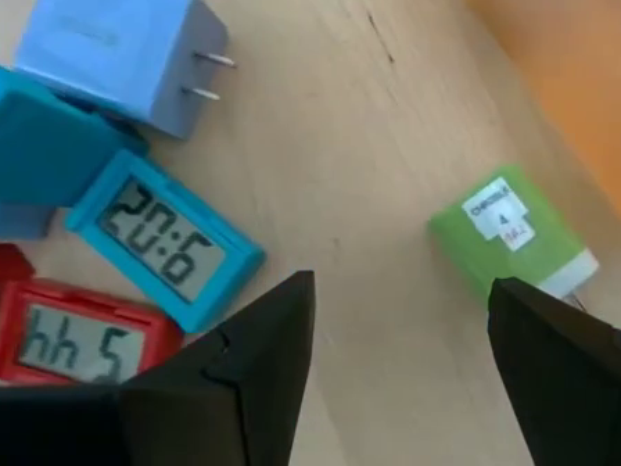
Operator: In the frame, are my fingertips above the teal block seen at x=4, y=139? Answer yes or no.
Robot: no
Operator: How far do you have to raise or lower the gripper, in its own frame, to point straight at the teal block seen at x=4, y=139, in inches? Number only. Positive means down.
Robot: -1.3
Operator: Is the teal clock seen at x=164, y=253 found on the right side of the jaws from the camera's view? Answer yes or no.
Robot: no
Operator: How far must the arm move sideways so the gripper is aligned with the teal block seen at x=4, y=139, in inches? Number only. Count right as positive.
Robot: -4.2
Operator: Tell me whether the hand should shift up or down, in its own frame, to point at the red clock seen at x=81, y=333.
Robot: down
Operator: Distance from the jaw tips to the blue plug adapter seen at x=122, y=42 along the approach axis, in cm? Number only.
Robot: 5.8
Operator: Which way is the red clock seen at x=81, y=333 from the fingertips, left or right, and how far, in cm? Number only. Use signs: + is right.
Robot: -10.5
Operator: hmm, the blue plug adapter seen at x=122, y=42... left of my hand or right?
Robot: left
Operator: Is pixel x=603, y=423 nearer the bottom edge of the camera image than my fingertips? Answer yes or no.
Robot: yes
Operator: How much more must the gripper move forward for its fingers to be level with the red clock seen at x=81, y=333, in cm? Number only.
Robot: 3.0
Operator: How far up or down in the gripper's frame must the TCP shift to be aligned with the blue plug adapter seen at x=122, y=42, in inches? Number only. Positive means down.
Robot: -2.2
